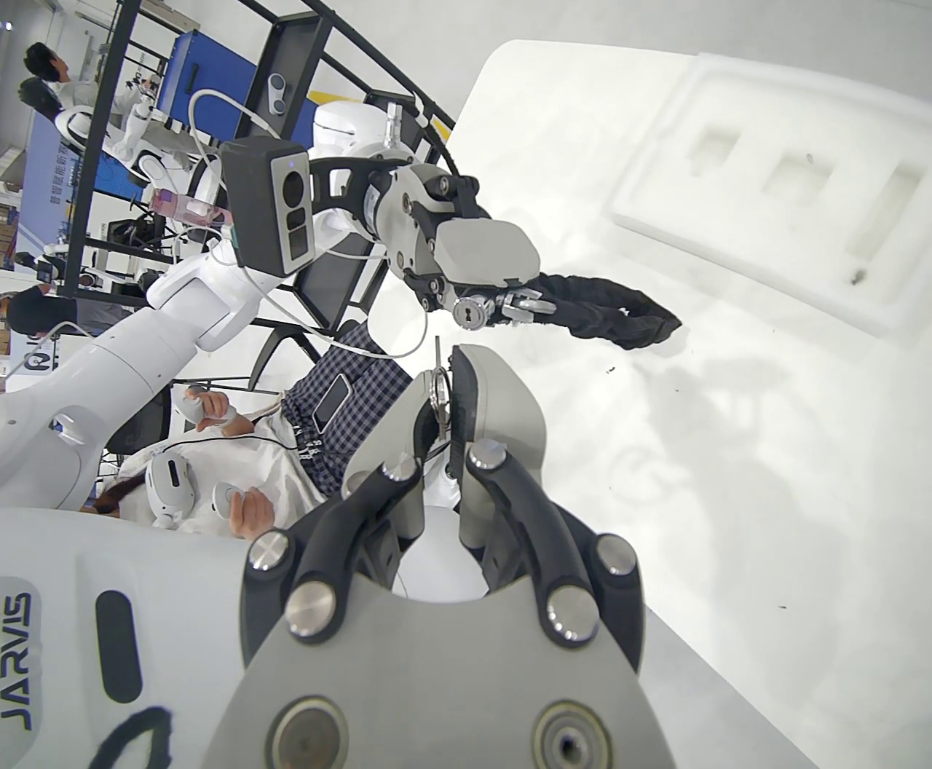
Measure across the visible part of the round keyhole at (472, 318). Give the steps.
Actual size ≈ 1.8 cm
Edge pixels: (456, 302), (481, 327)
Apparent size = √((481 − 456)² + (327 − 302)²) = 35 px
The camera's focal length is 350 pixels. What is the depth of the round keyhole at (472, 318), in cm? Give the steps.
Depth = focal length × actual size ÷ apparent size = 350 × 1.8 ÷ 35 = 18.0 cm
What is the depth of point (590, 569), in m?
0.068
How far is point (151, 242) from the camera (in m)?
3.529
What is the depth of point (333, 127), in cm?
29.9
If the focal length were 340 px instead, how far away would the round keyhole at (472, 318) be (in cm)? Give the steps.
Depth = focal length × actual size ÷ apparent size = 340 × 1.8 ÷ 35 = 17.5 cm
